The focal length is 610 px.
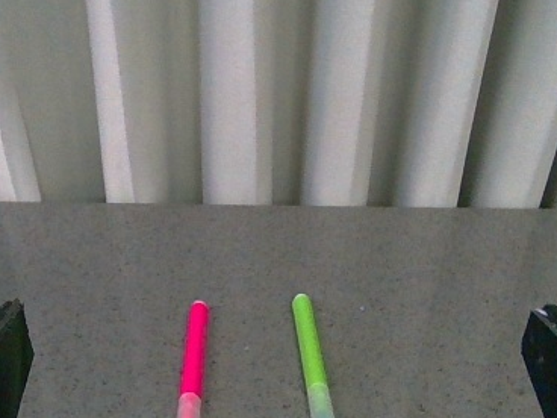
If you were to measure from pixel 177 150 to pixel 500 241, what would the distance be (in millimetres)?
345

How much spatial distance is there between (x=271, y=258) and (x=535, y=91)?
299mm

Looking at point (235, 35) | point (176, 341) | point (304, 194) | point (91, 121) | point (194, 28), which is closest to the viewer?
point (176, 341)

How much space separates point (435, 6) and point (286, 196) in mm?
250

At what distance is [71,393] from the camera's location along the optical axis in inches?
16.54

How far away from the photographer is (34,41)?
575 millimetres

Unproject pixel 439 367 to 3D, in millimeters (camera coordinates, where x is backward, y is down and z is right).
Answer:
(-464, 117, 118)

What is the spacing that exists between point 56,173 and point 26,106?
9.0 cm

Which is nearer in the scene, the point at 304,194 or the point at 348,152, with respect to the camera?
the point at 348,152

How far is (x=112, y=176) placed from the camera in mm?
631

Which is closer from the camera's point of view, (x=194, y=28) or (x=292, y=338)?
(x=292, y=338)

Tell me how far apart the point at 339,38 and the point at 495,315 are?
278 millimetres

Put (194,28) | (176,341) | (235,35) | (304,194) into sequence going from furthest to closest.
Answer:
1. (304,194)
2. (194,28)
3. (235,35)
4. (176,341)

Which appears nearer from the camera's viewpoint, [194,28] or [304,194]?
[194,28]

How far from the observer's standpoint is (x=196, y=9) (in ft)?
1.911

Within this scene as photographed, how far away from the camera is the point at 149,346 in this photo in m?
0.464

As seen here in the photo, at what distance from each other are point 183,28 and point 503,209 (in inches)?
15.30

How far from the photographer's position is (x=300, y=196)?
69.3 cm

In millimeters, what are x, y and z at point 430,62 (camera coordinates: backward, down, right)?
(-594, -142, 146)

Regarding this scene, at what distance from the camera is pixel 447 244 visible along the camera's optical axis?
611 millimetres

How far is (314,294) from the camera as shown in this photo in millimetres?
529

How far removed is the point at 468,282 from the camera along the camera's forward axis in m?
0.559

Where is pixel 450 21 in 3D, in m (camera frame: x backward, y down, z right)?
(-0.559, -0.171, 0.155)
